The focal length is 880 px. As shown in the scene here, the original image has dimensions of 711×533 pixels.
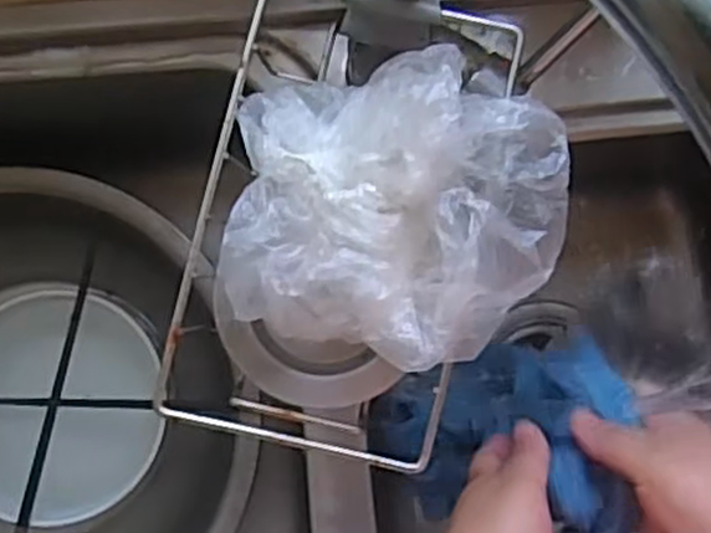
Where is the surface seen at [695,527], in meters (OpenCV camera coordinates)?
(0.144, 0.109, 0.379)

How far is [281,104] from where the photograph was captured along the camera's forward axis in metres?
0.313

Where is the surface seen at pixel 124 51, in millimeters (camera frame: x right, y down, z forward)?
(-128, -120, 482)

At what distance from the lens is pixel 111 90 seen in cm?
76.4

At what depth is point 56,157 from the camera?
0.769 metres

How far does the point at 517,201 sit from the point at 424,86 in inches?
2.13

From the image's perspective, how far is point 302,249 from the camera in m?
0.294

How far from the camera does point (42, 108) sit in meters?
0.747

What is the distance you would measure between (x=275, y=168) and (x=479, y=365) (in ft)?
1.044

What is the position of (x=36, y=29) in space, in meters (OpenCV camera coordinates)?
(-0.173, -0.130, 0.473)

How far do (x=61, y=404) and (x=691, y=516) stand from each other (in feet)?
1.290

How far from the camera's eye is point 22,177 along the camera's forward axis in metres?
0.584

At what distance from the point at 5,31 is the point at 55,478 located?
0.288m

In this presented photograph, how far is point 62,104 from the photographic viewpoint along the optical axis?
0.751 m

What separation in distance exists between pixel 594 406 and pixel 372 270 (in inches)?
7.94

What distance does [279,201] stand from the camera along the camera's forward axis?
0.973 ft

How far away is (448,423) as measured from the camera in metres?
0.590

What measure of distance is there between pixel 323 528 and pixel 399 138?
0.251m
